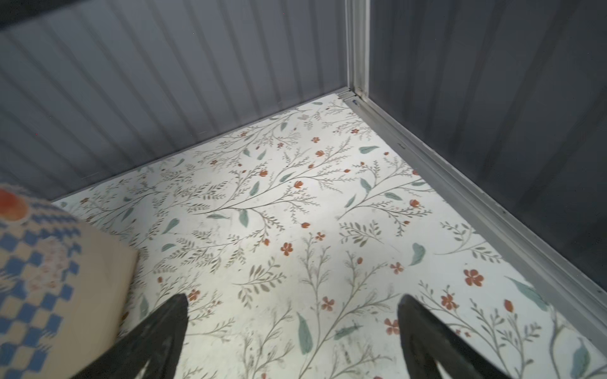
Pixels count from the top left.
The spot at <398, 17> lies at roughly 0.36 meters from the camera.
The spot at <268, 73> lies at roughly 0.49 meters from the camera.
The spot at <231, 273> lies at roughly 0.27 meters from the camera.
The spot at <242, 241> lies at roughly 0.30 meters from the camera.
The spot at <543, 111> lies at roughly 0.21 meters from the camera.
